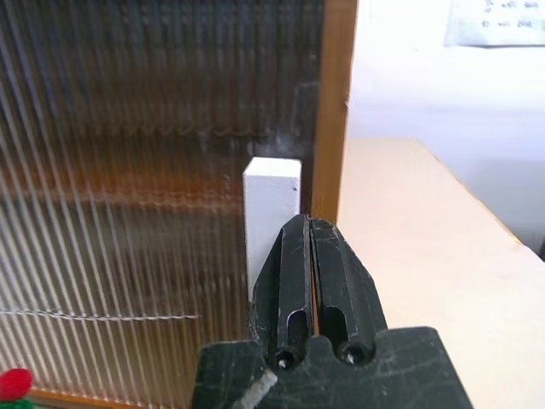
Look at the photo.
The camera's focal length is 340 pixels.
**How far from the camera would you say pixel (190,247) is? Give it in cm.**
approximately 16.4 cm

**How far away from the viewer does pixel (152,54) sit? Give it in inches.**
approximately 5.0 in

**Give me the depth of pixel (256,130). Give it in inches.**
approximately 5.3 in

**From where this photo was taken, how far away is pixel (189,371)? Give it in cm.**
approximately 20.2 cm

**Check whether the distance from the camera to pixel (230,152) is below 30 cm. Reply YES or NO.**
YES

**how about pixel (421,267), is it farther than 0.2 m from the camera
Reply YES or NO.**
YES

